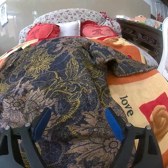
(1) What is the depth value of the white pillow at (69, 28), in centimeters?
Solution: The depth is 63.3 cm.
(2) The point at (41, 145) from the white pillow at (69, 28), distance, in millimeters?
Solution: I'd say 851 mm.
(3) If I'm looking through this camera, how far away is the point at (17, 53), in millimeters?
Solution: About 231 mm from the camera.
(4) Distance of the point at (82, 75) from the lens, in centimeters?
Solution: Roughly 16.0 cm from the viewpoint.
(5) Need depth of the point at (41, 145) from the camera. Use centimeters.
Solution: 7.5 cm.
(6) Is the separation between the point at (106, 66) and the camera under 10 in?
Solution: yes
